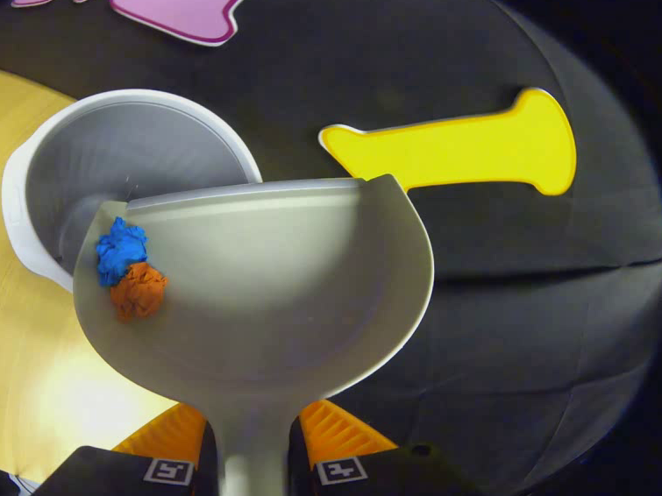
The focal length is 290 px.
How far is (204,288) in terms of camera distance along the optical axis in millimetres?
165

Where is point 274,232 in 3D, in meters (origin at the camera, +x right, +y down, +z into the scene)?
(-0.038, -0.012, 0.187)

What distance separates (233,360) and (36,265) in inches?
5.67

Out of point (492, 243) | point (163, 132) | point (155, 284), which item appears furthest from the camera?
point (492, 243)

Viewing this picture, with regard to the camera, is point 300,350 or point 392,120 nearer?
point 300,350

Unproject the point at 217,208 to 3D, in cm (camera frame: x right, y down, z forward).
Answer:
(-7.8, -3.3, 18.3)

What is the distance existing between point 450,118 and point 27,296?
0.506m

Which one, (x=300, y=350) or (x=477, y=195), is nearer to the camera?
(x=300, y=350)

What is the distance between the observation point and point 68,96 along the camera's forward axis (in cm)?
23.6

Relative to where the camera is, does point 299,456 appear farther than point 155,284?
No

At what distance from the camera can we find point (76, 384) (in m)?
0.193

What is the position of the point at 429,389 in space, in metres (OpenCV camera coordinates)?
(0.240, 0.334, 0.520)

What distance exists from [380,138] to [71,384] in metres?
0.486

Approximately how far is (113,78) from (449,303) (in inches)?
26.97

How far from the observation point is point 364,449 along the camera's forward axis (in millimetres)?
77

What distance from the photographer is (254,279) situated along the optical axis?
0.573 feet

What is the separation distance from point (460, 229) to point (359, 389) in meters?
0.458

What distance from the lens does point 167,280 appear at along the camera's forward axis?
0.160 metres

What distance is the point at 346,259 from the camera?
18.9 centimetres

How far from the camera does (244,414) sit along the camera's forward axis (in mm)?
96

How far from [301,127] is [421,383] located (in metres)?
0.584

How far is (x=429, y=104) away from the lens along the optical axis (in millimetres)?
218

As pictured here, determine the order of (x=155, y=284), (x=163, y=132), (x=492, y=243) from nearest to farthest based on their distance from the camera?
1. (x=155, y=284)
2. (x=163, y=132)
3. (x=492, y=243)
